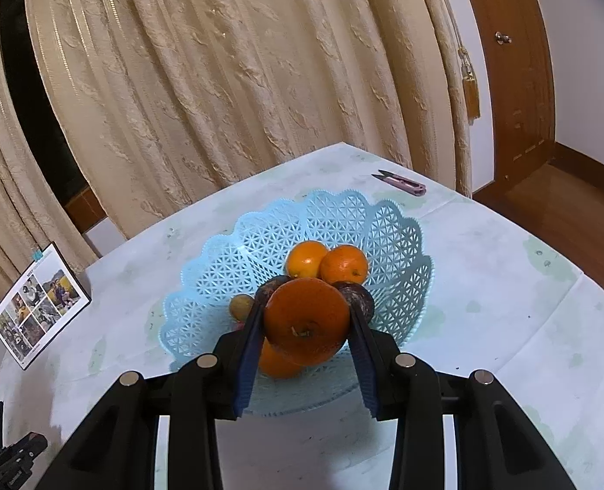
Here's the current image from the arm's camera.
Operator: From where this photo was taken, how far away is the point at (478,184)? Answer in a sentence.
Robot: The point at (478,184) sits about 1138 mm away.
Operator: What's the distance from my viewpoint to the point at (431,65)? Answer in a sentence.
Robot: The camera is 604 mm from the point at (431,65).
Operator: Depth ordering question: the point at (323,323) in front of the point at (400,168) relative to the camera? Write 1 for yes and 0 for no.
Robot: 1
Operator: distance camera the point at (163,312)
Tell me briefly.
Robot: Close to 288 mm.
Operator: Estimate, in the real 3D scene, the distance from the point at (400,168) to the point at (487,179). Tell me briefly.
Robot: Just about 1173 mm.
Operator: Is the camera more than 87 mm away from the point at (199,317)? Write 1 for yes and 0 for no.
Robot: 1
